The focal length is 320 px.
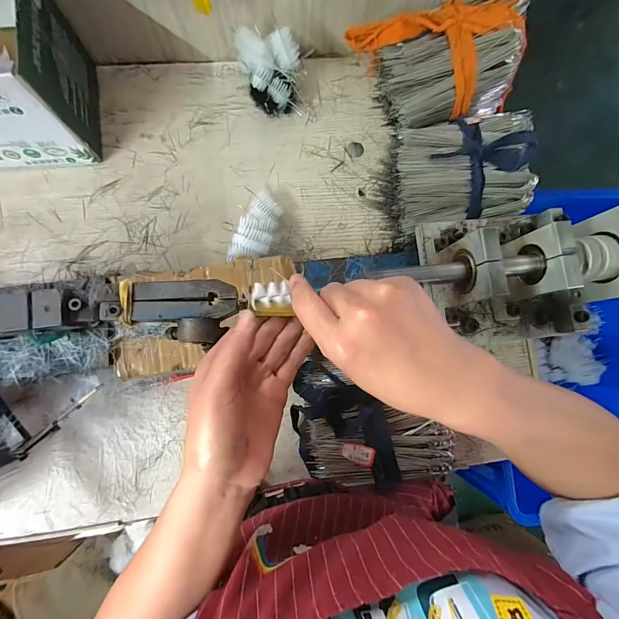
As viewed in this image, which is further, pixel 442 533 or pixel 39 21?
pixel 39 21

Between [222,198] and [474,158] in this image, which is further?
[222,198]

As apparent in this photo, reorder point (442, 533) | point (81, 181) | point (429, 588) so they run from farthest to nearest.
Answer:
point (81, 181)
point (442, 533)
point (429, 588)

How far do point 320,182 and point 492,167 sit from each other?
21.3 centimetres

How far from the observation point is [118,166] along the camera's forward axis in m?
0.433

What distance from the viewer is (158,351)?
363mm

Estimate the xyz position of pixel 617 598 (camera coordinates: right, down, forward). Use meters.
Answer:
(0.181, 0.170, 0.189)

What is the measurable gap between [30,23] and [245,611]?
53.6 cm

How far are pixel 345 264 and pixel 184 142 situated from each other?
0.284 meters

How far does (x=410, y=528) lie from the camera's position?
0.239 meters

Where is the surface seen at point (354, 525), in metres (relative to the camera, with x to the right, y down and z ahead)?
(0.042, 0.202, 0.301)

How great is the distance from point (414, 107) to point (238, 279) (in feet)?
1.024

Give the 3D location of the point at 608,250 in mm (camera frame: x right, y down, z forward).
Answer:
(273, -54, 294)

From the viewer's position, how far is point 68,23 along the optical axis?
0.385m

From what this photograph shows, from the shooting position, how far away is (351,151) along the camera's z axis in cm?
46.5

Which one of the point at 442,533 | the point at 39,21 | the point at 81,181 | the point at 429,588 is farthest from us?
the point at 81,181

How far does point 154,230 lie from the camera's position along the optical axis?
1.406 feet

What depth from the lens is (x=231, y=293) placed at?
27.6 cm

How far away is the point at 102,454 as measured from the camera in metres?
0.388

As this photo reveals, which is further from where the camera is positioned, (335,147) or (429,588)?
(335,147)

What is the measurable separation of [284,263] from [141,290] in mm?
168

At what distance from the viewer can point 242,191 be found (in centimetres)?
44.1

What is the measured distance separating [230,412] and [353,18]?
1.721 feet
